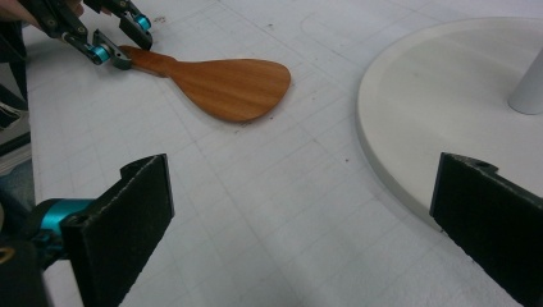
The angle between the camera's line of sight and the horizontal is 52 degrees.
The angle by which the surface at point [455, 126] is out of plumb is 89 degrees.
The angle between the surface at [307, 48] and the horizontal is 0 degrees.
